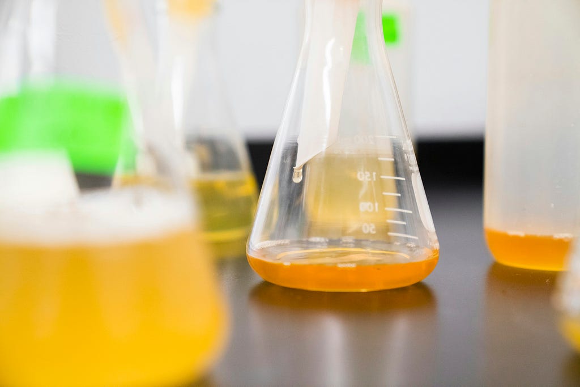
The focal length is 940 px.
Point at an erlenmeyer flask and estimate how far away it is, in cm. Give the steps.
Position in the image: (217, 153)
Opposite edges: (204, 18), (233, 255)
Span in the image = √((233 − 204)² + (255 − 18)²) = 239 px
True span ≈ 14.5 cm
Depth = focal length × true span / span in the image = 940 × 14.5 / 239 = 57.0 cm
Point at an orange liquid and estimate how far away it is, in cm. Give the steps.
Position in the image: (341, 271)
Opposite edges: (252, 268), (430, 271)
Span in the image = √((430 − 252)² + (271 − 268)²) = 178 px
True span ≈ 8.0 cm
Depth = focal length × true span / span in the image = 940 × 8.0 / 178 = 42.2 cm
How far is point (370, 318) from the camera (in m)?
0.394
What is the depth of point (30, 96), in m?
0.321
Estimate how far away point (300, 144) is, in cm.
43.5
